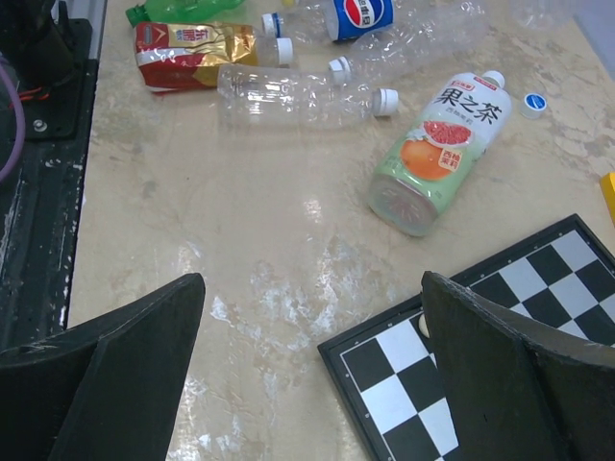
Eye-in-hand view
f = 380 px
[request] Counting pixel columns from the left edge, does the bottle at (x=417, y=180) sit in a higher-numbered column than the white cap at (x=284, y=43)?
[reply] Yes.
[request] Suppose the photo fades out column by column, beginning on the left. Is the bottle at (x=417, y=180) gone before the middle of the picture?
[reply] No.
